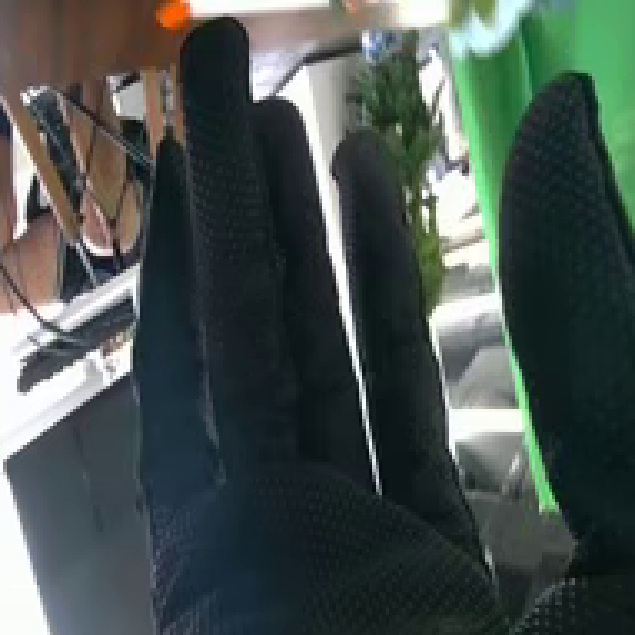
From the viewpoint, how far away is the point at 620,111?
1.091m

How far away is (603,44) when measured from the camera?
3.575ft

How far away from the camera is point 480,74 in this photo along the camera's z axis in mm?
1308

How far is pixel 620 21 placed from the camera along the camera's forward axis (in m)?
1.057

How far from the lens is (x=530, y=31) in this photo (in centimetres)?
120.4

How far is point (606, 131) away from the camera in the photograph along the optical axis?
1117 mm

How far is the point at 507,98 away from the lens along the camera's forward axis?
1.272m

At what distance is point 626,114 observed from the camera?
3.553 feet
